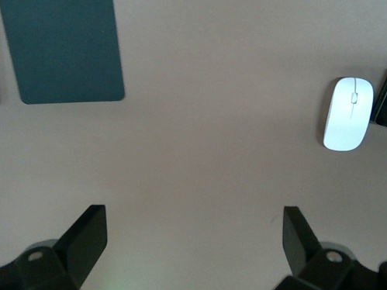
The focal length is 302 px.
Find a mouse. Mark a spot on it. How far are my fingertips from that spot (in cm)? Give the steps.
Where the fingertips would meet: pixel (194, 222), depth ~ 16.4 cm
Mouse: pixel (348, 114), depth ~ 42.4 cm
Forward = object depth - fingertip depth = 42.4 - 16.4 = 26.0 cm
Right of the fingertips ~ 20.2 cm
Down from the fingertips ~ -5.4 cm
Straight-line distance = sqrt(forward**2 + right**2 + down**2) = sqrt(26.0**2 + 20.2**2 + (-5.4)**2) = 33.4 cm
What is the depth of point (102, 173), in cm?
48.7
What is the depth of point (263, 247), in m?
0.520
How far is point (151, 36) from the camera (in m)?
0.424
